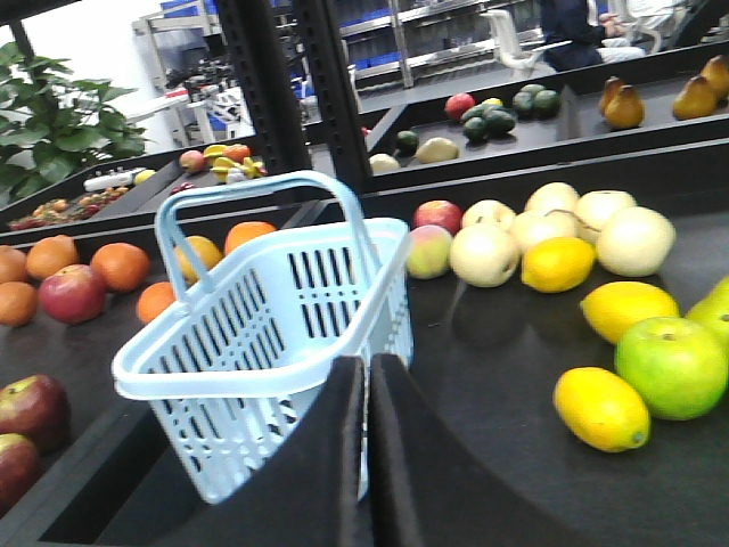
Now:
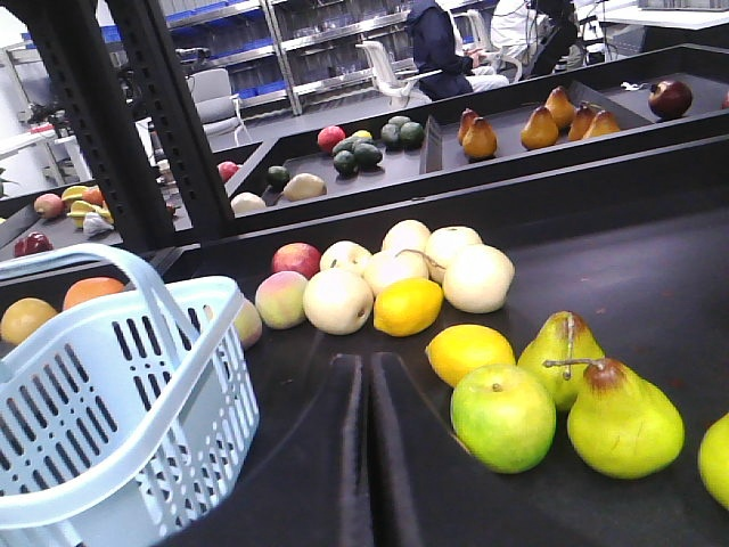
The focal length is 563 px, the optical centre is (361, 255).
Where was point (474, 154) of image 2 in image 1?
[618, 123]
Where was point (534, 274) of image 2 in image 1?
[690, 244]
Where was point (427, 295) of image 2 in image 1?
[580, 254]
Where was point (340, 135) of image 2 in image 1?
[469, 102]
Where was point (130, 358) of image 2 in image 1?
[300, 287]
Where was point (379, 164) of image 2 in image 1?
[511, 132]
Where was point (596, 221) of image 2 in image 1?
out of view
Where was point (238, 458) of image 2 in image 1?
hidden
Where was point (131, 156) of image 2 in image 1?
[287, 112]
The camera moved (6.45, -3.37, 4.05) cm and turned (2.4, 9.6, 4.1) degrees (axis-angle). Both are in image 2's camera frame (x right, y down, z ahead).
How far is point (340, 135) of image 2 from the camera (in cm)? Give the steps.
Match in image 1: (469, 102)
Lens distortion: small
Corrected for the turn = (469, 102) rotated by (-2.4, -9.6, -4.1) degrees = (363, 126)
Parallax in x = 363 - 340 = 23 px
Pixels from centre = 363 - 361 = 2 px
Depth = (focal length · move right - pixels from centre · move ahead) / parallax = (563 · 6.45 - 2 · 4.05) / 23 = (3631.35 - 8.1) / 23 = 3623.25 / 23 = 157.5 cm
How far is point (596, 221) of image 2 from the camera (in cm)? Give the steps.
Match in image 1: out of view, so can't triangulate
Depth ≈ 83.0 cm
